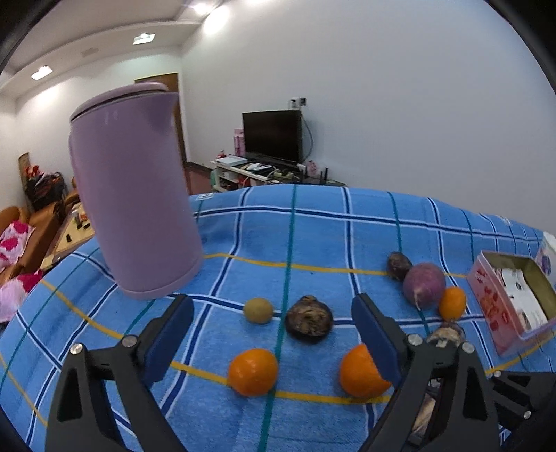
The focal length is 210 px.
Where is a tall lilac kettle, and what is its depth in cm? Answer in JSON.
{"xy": [135, 194], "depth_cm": 16.8}
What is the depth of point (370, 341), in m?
0.08
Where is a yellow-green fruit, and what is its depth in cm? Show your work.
Position in the image: (257, 310)
Opposite edges: (242, 311), (274, 311)
Size in pixels = 274 − 242 = 32 px
True size ≈ 2.9 cm
Depth = focal length × true size ÷ size in pixels = 210 × 2.9 ÷ 32 = 19.0 cm
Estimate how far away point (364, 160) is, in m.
1.32
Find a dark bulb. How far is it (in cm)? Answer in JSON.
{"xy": [309, 324], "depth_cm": 16.6}
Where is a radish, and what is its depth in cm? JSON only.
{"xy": [423, 283], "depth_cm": 17.3}
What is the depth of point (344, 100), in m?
1.21
